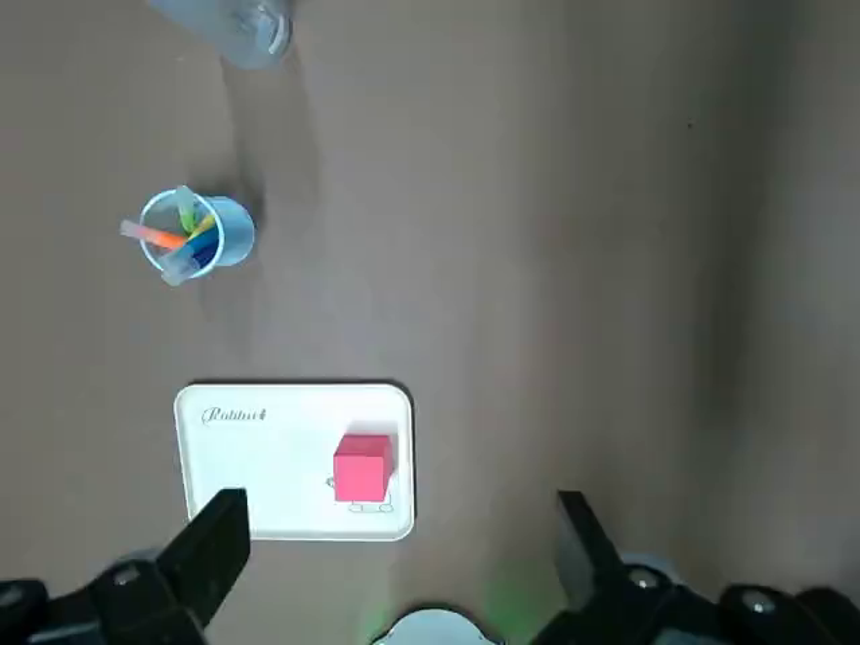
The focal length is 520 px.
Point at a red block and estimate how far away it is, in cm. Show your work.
Position in the image: (363, 457)
Edge pixels: (363, 436), (363, 501)
Size in the image = 501 − 436 = 65 px
Physical size ≈ 8.0 cm
Distance from the camera = focal length × physical size / size in the image = 520 × 8.0 / 65 = 64.0 cm
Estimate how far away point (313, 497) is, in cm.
69.7
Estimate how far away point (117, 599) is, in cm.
8.9
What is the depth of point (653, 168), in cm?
59.2
